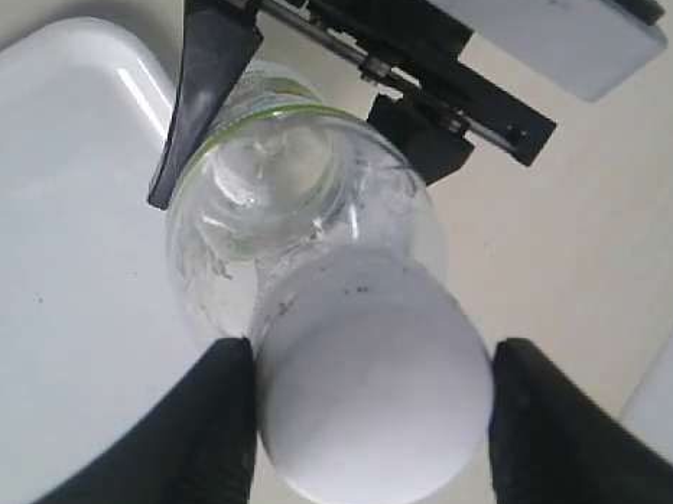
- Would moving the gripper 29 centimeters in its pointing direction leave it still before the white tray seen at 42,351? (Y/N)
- N
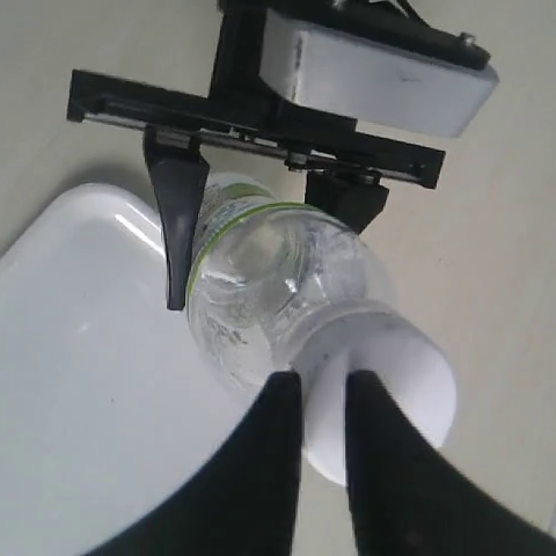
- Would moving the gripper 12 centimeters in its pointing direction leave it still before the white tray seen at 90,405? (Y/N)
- Y
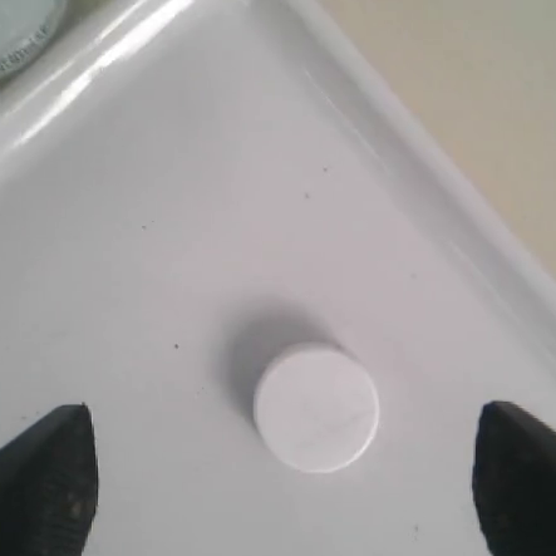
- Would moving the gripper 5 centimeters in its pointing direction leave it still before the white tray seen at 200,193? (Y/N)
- Y
